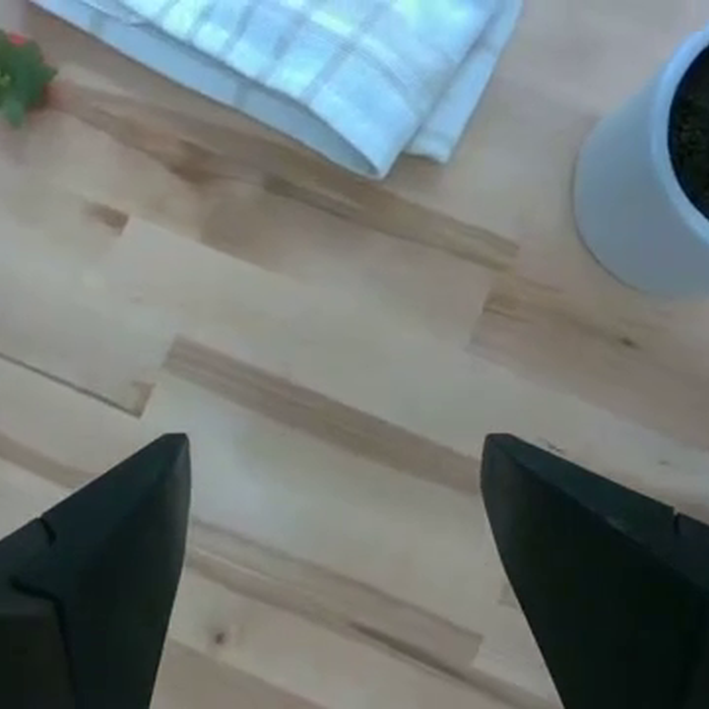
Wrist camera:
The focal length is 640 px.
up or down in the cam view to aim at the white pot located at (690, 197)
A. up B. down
A
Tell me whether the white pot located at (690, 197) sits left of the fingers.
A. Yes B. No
B
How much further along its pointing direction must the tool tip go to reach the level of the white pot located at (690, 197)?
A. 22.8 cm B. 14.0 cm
B
